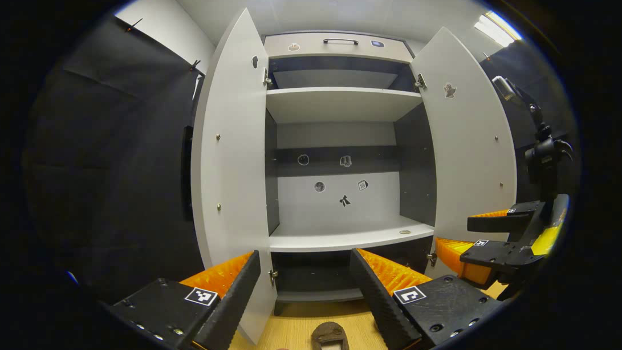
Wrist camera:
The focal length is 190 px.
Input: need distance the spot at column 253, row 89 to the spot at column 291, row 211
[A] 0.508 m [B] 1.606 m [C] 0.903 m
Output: [A]
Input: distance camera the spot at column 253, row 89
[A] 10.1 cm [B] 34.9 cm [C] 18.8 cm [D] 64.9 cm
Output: [B]
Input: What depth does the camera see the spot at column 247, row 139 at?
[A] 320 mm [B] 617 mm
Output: [A]
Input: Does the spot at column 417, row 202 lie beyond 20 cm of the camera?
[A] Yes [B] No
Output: [A]
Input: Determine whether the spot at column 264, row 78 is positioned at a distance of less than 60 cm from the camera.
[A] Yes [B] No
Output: [A]
